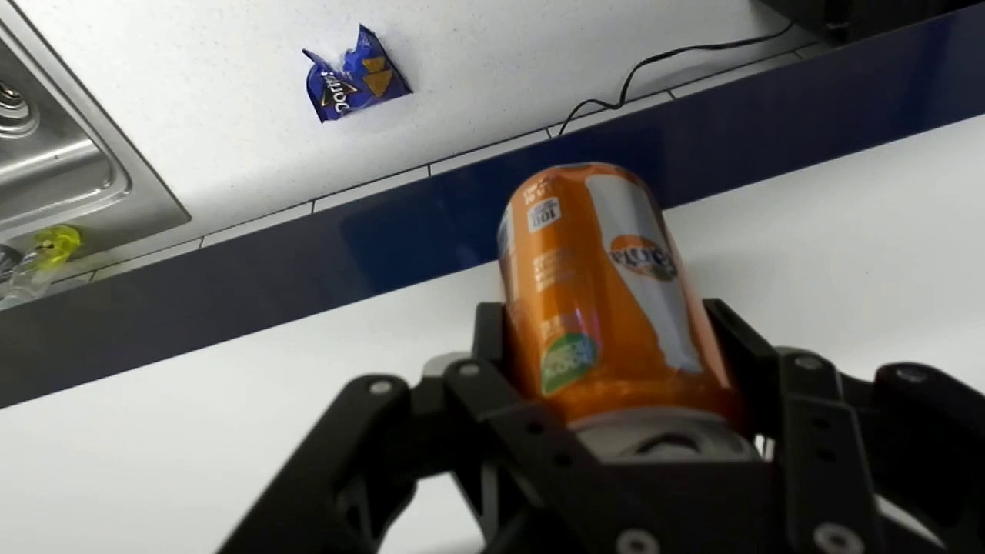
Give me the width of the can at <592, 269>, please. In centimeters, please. ~4.7 centimeters
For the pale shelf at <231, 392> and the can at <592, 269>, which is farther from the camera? the pale shelf
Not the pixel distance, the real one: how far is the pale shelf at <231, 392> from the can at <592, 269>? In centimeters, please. ~18.1 centimeters
